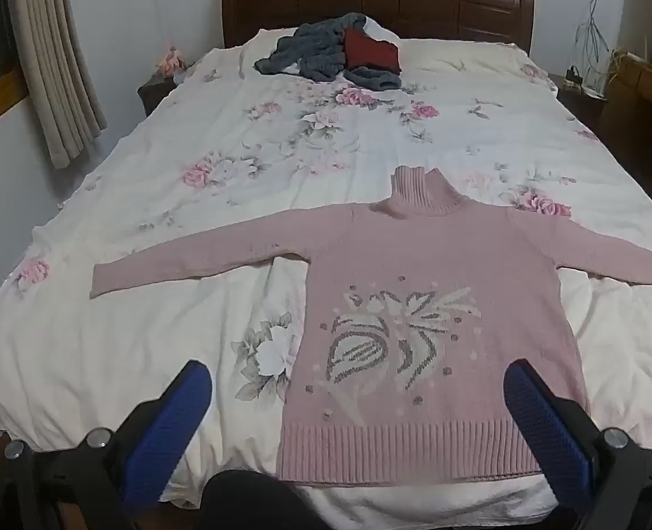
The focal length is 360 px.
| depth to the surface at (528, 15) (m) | 1.41 |
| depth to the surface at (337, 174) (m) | 0.83 |
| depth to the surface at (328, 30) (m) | 1.36 |
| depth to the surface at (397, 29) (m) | 1.61 |
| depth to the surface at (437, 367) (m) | 0.46 |
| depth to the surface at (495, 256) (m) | 0.59 |
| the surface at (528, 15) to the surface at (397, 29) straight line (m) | 0.79 |
